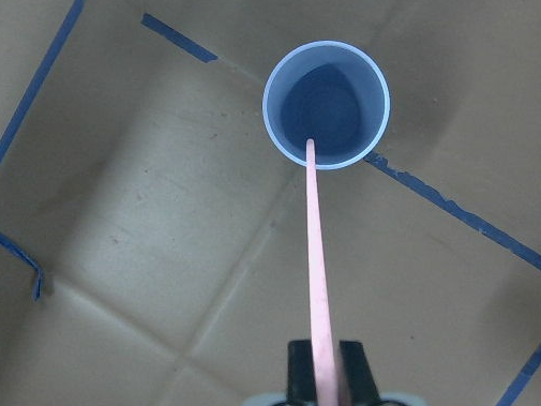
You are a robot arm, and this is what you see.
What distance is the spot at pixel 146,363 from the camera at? around 45.3cm
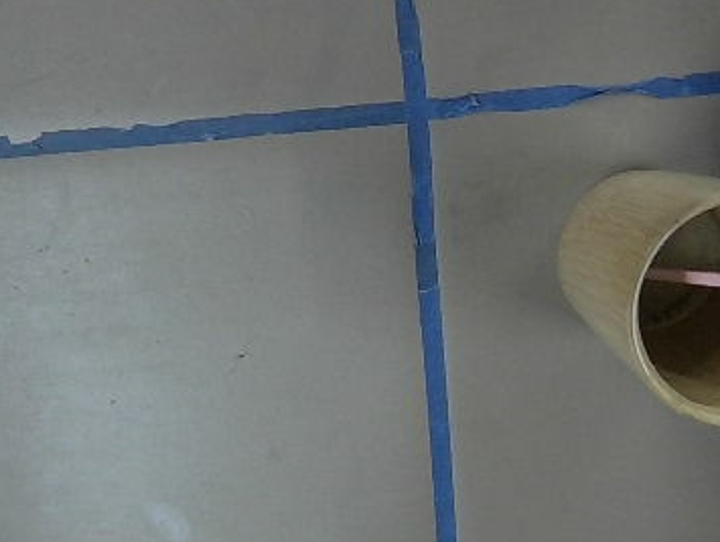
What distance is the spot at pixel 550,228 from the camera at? around 44.2cm
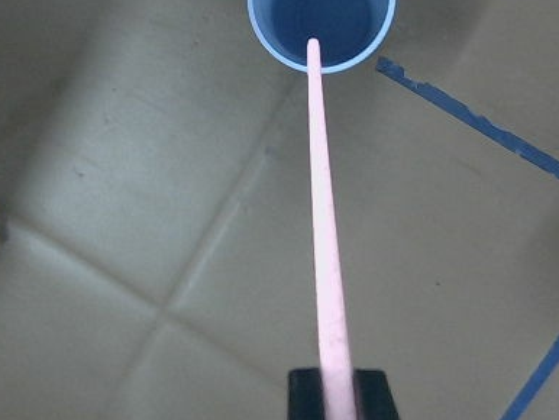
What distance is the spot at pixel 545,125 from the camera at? around 43.3cm
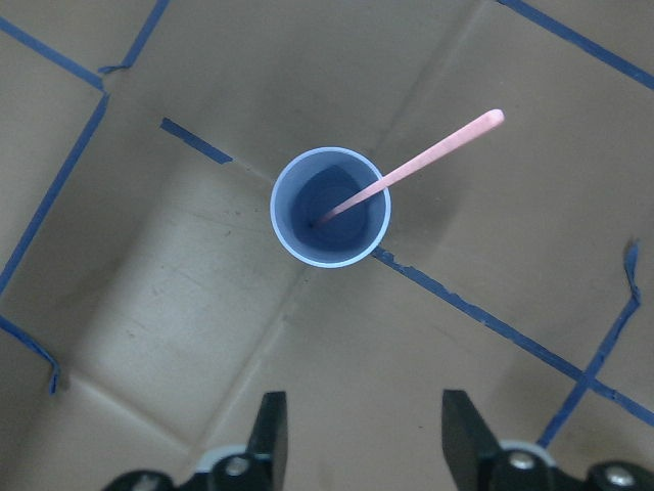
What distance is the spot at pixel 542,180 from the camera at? around 39.5cm
